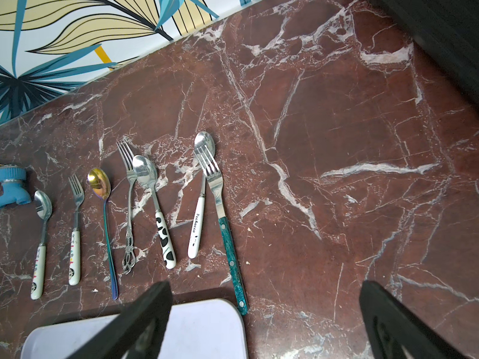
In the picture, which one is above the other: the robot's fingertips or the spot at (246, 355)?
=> the robot's fingertips
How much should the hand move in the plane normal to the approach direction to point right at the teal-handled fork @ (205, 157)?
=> 3.5 inches left / 0.9 inches down
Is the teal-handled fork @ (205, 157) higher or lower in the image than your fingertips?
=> higher
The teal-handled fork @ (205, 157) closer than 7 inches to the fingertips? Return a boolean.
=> false
